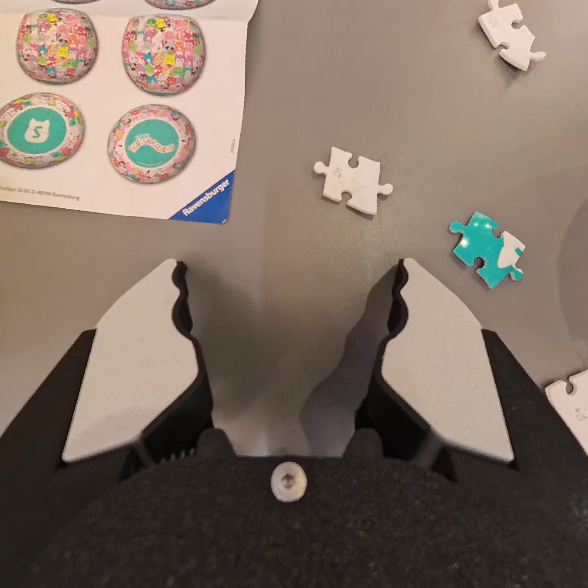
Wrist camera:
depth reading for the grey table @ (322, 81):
15.2 cm
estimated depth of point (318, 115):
14.9 cm
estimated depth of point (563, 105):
15.0 cm
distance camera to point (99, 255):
14.1 cm
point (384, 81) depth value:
15.2 cm
